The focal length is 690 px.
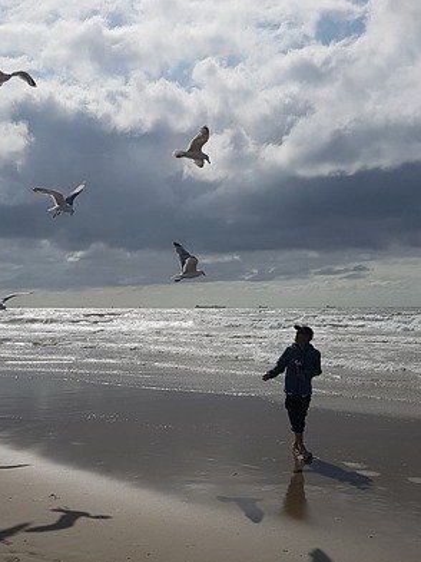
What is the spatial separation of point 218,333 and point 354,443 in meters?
33.9

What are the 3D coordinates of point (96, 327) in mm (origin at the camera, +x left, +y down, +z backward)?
(9243, 3838, -55338)

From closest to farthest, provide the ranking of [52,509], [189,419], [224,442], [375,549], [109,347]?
[375,549], [52,509], [224,442], [189,419], [109,347]

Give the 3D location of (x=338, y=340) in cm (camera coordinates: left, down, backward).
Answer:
(-677, 319, -3631)

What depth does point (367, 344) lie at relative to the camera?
1298 inches

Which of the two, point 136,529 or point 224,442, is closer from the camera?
point 136,529

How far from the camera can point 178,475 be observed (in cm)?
892

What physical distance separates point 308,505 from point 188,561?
7.35ft

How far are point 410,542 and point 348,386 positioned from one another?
11883 mm

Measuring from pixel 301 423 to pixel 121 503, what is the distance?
3.47 meters

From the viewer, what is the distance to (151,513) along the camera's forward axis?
7.19 meters

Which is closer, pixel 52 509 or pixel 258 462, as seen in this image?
pixel 52 509

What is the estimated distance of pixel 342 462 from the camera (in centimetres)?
984

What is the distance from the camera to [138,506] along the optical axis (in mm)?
7453

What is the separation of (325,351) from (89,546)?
23.7 meters

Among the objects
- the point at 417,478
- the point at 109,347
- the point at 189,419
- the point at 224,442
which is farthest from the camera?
the point at 109,347

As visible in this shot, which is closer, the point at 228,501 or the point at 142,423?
the point at 228,501

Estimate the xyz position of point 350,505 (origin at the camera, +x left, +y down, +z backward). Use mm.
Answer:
(-1591, 2556, -7651)

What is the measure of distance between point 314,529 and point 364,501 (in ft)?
4.28

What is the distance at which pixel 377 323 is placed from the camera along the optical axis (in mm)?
54765

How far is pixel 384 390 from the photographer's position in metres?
17.4

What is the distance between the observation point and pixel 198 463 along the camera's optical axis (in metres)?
9.59

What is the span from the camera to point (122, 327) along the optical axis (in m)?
55.0
